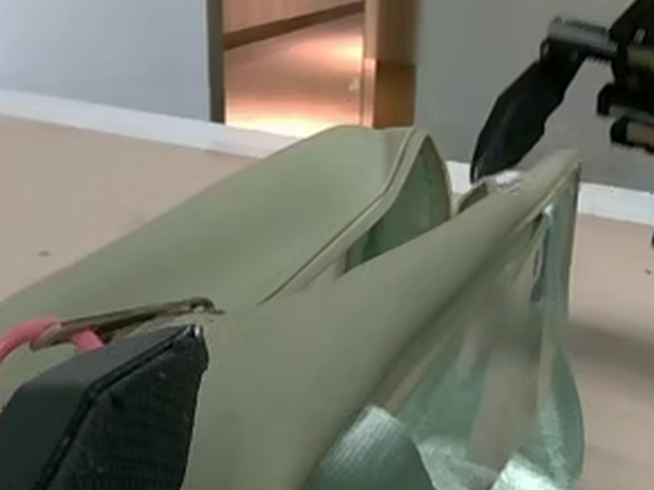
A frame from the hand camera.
### Need to know the nearer one: pixel (354,336) or pixel (164,233). Answer in a sentence.
Pixel (354,336) is nearer the lens.

